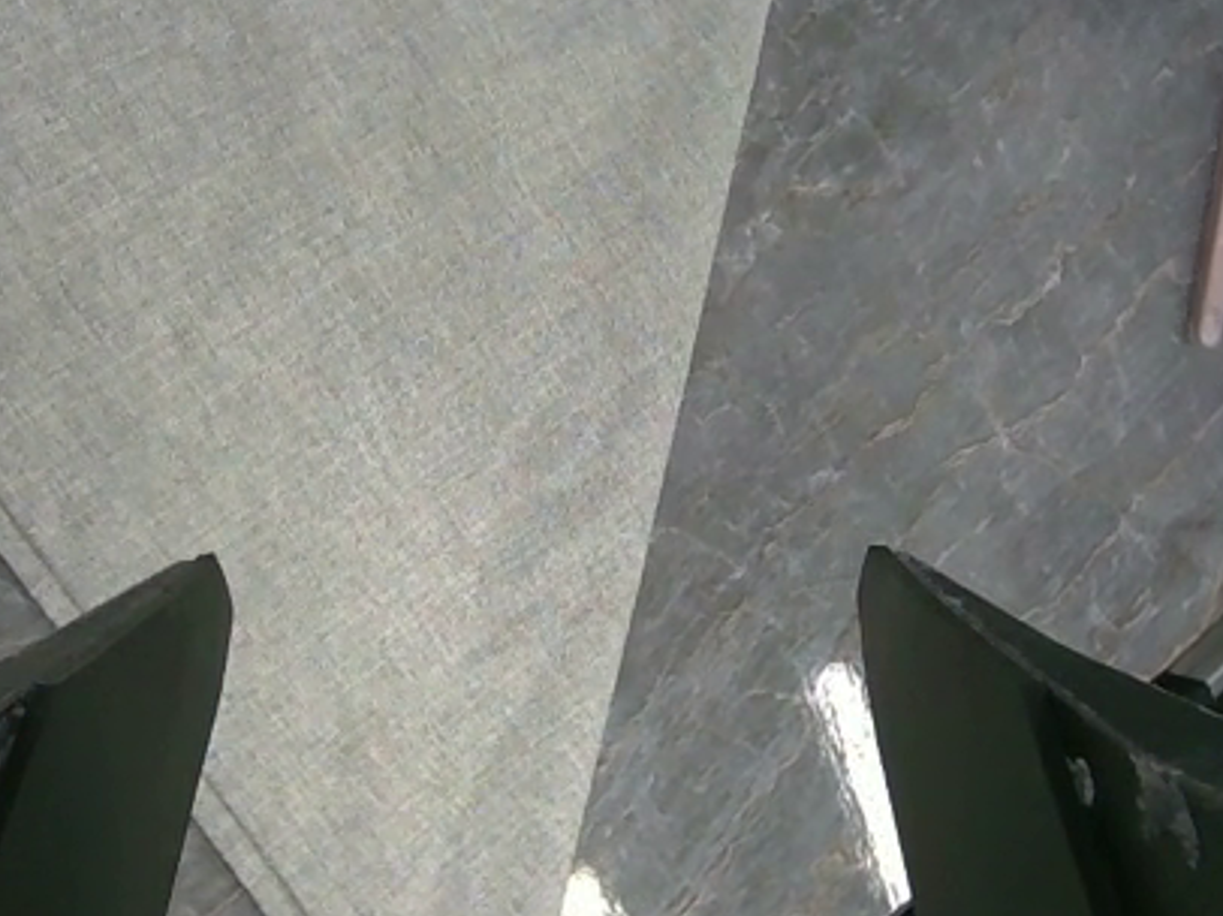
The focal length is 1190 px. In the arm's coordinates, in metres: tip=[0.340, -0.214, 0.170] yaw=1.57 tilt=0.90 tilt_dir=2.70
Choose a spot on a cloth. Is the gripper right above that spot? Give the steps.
Cloth: pixel (230, 94)
Spot straight below the gripper: (243, 460)
Error right in the image ≈ -0.001 m
Error up in the image ≈ 0.086 m
Image right, in the arm's axes = (cos(yaw), sin(yaw)) = (cos(1.57), sin(1.57)) = (0.001, 1.000)
Image up, in the arm's axes = (-sin(yaw), cos(yaw)) = (-1.000, 0.001)
Move = error right · image right + error up · image up = -0.001 · (0.001, 1.000) + 0.086 · (-1.000, 0.001) = (-0.086, -0.001) m
Goal = tip + move = (0.340, -0.214) + (-0.086, -0.001) = (0.254, -0.215) m
Distance to move = √((-0.086)² + (-0.001)²) = 0.086 m
Lined up (within 0.02 m)? 0.086 ≥ 0.02, so no
